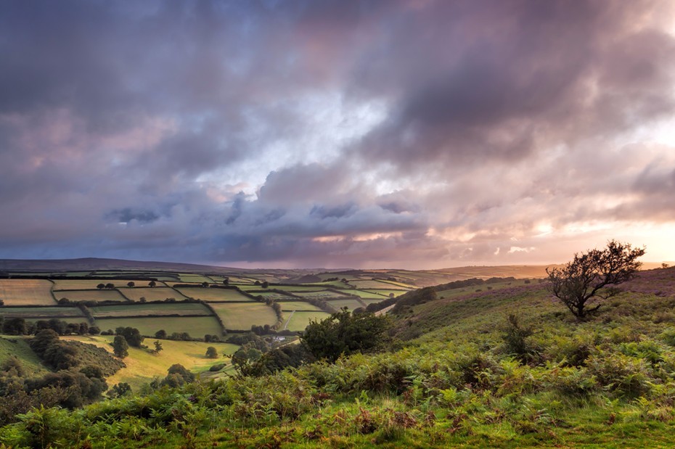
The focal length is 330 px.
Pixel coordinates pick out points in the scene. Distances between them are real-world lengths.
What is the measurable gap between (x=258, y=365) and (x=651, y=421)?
18.1 m

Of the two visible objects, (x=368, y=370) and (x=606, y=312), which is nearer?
(x=368, y=370)

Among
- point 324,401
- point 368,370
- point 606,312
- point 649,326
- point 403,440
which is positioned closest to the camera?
point 403,440

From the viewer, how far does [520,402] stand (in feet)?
34.1

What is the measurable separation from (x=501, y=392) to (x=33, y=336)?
90.3m

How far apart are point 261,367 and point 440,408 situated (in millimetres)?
13326

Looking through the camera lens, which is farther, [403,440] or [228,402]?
[228,402]

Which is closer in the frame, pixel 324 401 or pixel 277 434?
pixel 277 434

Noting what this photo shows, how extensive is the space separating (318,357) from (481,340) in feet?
51.1

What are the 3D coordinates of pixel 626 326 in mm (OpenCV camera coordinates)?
(18663, 6557, 20984)

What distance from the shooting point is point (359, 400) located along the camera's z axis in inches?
512

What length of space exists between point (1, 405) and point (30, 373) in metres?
26.1

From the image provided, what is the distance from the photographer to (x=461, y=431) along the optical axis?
28.0 ft

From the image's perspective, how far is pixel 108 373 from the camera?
56344mm

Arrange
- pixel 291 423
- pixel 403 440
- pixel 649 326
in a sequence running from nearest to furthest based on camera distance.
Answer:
pixel 403 440, pixel 291 423, pixel 649 326

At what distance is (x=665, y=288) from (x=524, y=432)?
37.3 m

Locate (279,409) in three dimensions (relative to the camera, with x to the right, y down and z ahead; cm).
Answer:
(-200, 634, 1115)

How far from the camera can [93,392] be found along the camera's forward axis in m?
49.3

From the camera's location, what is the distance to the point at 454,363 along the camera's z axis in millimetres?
14758

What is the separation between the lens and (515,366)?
1367cm

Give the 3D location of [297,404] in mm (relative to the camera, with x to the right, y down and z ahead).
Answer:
(-1394, 6344, 11461)

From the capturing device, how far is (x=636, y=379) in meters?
10.9

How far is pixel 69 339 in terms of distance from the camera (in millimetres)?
67312
